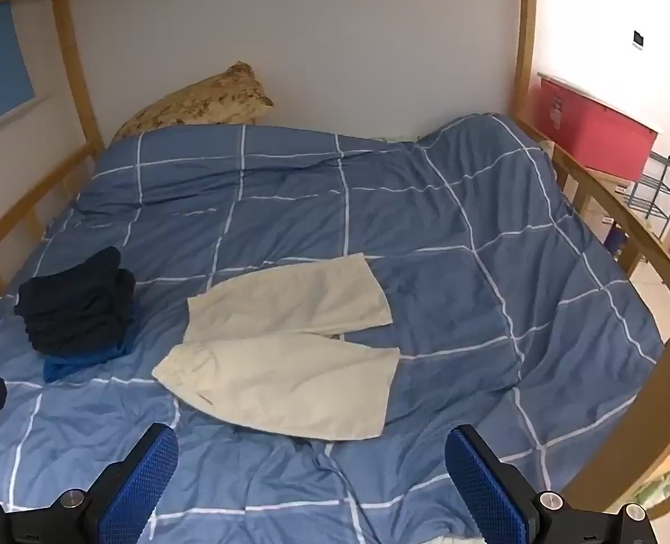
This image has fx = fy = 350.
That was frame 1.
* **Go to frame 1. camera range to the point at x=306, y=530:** 35.8cm
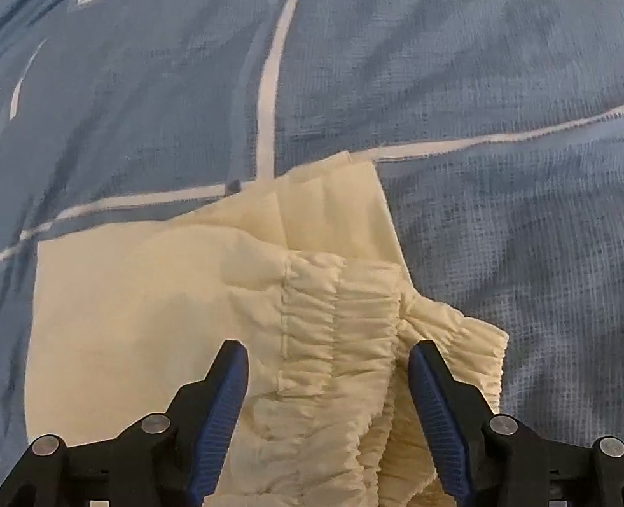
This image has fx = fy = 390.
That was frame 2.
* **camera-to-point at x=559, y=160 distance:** 12.6cm
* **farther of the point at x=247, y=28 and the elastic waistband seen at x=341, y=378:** the point at x=247, y=28
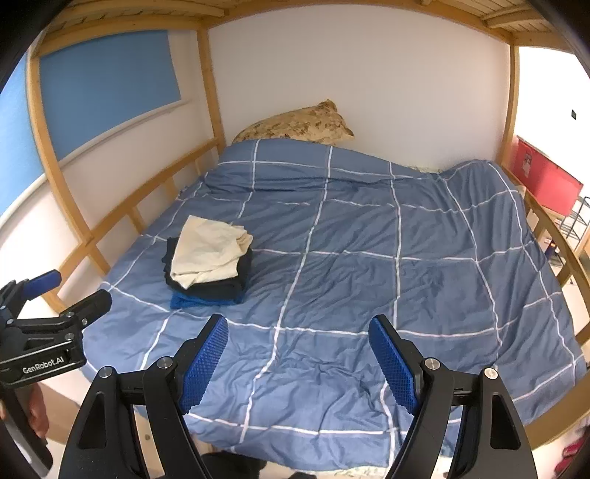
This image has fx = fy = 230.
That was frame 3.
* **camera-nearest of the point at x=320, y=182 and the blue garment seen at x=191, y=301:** the blue garment seen at x=191, y=301
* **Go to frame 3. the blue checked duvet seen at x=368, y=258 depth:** 70.2cm
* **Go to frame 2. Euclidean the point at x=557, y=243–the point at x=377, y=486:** 10.1cm
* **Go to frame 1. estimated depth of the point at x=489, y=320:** 62.3cm
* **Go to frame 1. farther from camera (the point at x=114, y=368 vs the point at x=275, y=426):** the point at x=114, y=368
